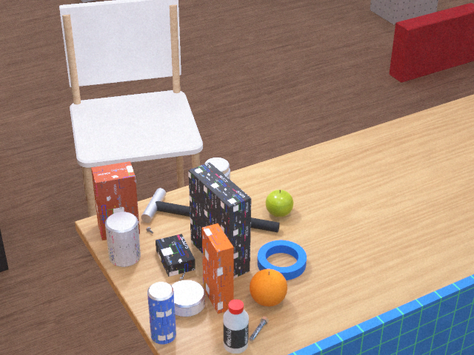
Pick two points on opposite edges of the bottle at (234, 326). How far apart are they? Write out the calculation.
Real size: about 5.1 cm
Edge pixels: (223, 326), (248, 326)
Apparent size = 248 - 223 = 25 px
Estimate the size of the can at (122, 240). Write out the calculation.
Real size: about 12.6 cm
Edge pixels: (120, 212), (125, 266)
Apparent size = sqrt((125 - 120)^2 + (266 - 212)^2) = 54 px
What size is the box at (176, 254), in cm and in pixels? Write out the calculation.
Real size: about 7.3 cm
Edge pixels: (160, 258), (191, 251)
Apparent size = sqrt((191 - 160)^2 + (258 - 251)^2) = 32 px
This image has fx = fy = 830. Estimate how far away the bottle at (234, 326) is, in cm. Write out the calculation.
Distance from the camera = focal length * real size / apparent size = 830 * 5.1 / 25 = 169.3 cm
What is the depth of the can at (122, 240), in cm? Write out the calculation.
Distance from the camera = focal length * real size / apparent size = 830 * 12.6 / 54 = 193.7 cm
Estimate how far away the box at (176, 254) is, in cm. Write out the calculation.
Distance from the camera = focal length * real size / apparent size = 830 * 7.3 / 32 = 189.3 cm
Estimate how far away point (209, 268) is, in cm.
177.4
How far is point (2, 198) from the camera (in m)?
3.405
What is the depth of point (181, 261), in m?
1.882
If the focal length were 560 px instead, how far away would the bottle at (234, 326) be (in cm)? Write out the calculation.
Distance from the camera = focal length * real size / apparent size = 560 * 5.1 / 25 = 114.2 cm
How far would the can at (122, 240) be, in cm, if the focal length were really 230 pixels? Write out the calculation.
Distance from the camera = focal length * real size / apparent size = 230 * 12.6 / 54 = 53.7 cm
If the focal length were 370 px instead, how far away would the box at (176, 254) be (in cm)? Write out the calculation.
Distance from the camera = focal length * real size / apparent size = 370 * 7.3 / 32 = 84.4 cm
